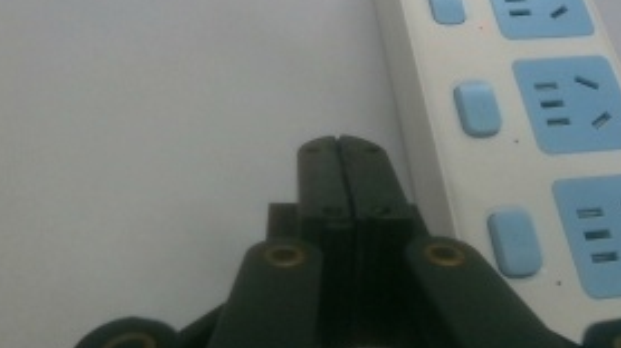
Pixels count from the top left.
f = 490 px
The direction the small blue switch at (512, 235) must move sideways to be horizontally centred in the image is left.
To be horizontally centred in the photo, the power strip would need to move left.
